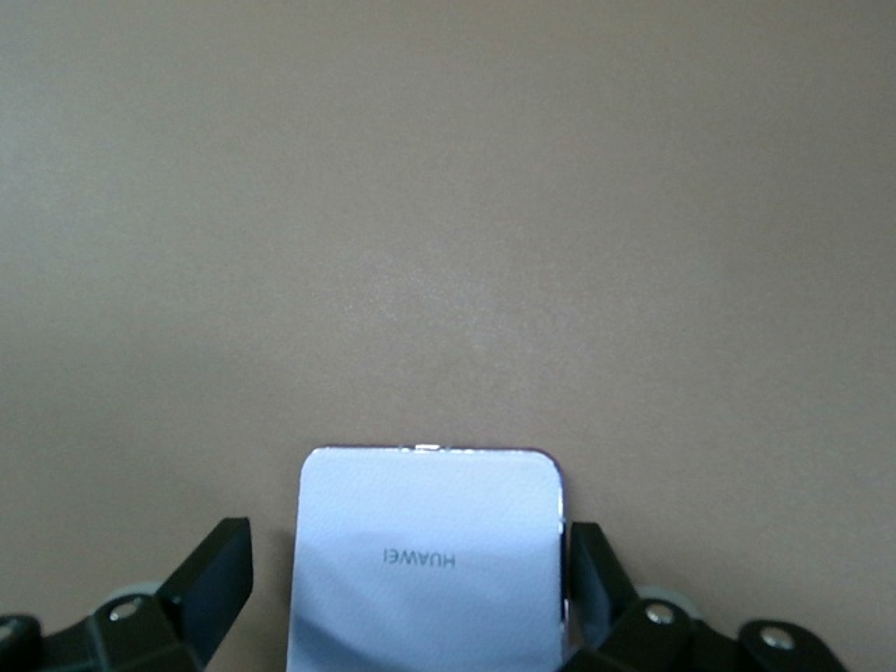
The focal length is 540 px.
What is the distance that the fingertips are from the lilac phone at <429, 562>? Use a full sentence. Measured at the fingertips, my distance to the lilac phone at <429, 562> is 0.6 inches.
